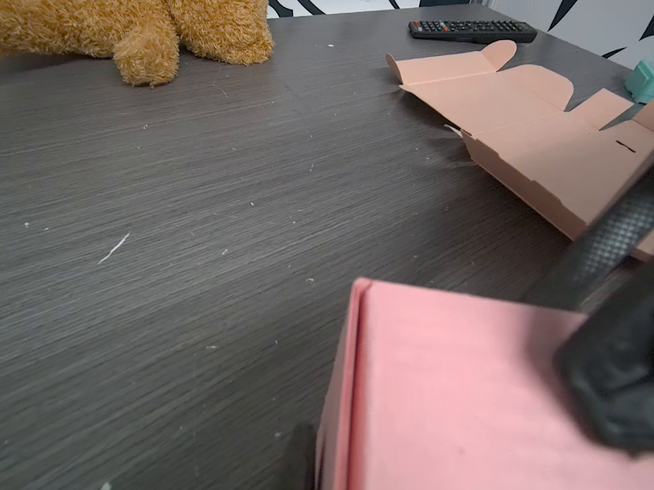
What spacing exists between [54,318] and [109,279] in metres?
0.028

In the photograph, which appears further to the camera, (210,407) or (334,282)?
(334,282)

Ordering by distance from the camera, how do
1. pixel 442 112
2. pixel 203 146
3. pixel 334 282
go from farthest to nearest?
pixel 442 112
pixel 203 146
pixel 334 282

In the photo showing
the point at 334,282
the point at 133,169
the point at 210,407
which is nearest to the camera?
the point at 210,407

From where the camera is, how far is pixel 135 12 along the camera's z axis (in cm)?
31.2

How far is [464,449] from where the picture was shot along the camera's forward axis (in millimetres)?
56

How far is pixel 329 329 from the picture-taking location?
17.2 cm

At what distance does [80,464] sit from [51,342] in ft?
0.186

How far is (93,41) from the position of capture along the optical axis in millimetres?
317

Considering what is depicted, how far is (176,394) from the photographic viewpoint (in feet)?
0.476

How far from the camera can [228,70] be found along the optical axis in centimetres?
35.6

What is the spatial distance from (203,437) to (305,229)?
0.121 metres

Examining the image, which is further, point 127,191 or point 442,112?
point 442,112

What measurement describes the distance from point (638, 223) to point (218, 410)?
0.506 ft

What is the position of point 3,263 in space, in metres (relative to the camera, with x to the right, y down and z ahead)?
(-0.173, 0.009, 0.179)

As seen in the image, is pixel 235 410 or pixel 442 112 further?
pixel 442 112

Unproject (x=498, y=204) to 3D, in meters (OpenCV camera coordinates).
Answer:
(0.128, -0.028, 0.252)

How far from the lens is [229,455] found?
132mm

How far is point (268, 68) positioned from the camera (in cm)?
36.8

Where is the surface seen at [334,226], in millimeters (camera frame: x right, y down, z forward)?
(5, -11, 221)

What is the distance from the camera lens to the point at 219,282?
7.28 inches

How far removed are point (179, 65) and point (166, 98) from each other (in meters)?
0.065

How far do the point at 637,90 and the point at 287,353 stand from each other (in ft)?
1.684
